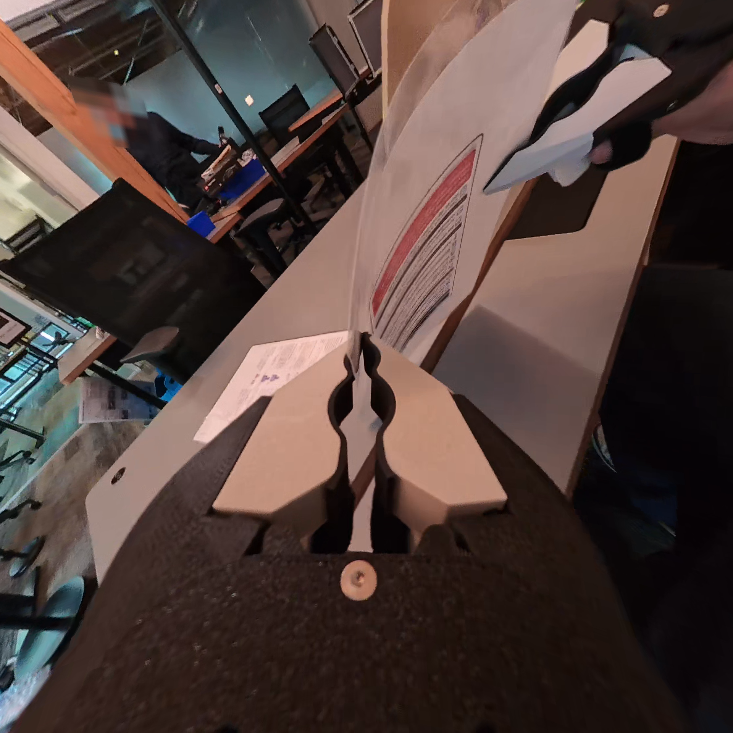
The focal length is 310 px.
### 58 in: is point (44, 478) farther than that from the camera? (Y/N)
Y

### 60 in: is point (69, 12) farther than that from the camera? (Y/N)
Y

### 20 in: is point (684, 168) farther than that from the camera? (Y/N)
Y

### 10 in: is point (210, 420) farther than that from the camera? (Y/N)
Y

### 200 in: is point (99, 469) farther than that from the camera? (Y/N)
N

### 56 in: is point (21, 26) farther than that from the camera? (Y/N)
Y

